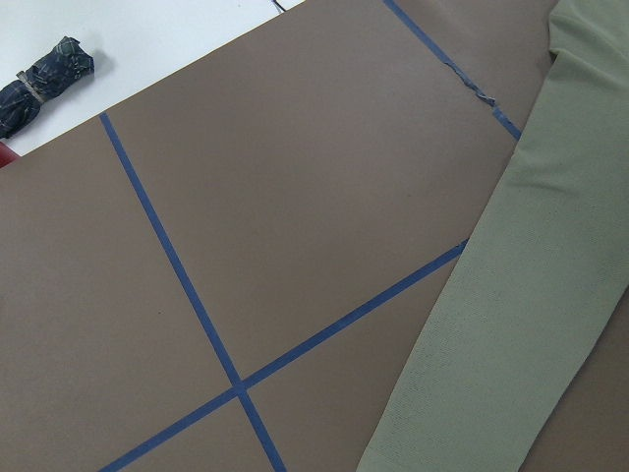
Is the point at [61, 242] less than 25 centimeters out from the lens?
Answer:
no
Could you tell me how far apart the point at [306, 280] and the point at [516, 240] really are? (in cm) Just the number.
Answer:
22.2
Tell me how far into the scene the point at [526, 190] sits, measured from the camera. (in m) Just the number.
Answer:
0.489
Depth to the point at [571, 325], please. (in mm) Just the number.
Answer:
436
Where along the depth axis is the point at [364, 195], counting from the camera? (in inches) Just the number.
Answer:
20.1
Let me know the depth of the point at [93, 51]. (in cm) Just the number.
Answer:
77.3
